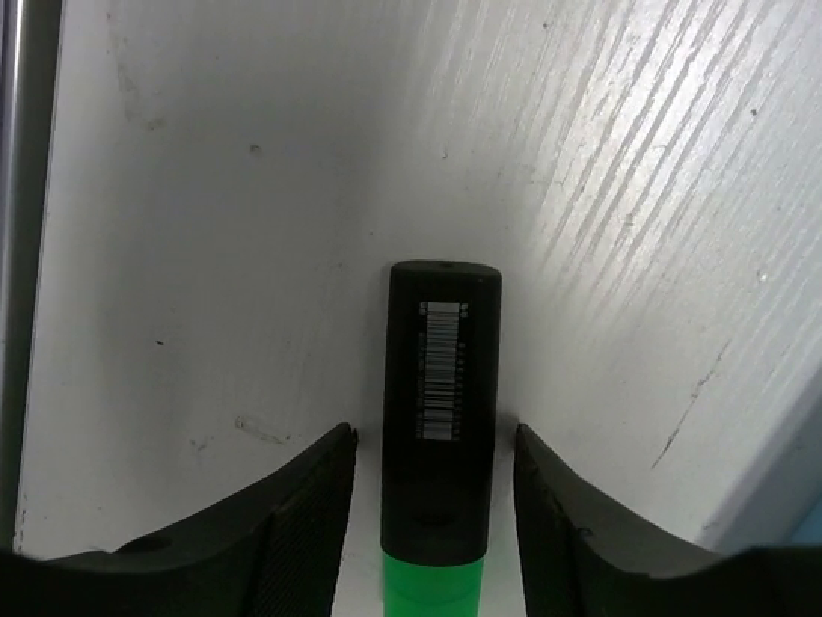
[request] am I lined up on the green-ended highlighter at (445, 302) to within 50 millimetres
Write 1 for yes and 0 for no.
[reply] 1
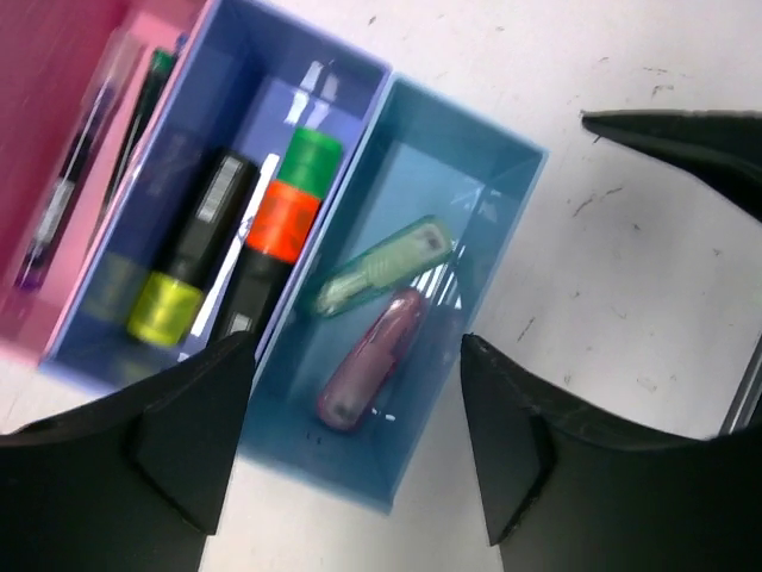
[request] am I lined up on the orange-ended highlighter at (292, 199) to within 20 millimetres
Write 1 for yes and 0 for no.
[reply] 0
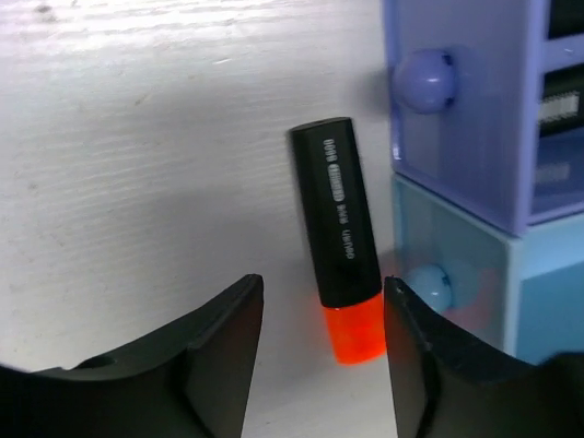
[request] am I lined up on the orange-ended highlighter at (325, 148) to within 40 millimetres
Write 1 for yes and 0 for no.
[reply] 1
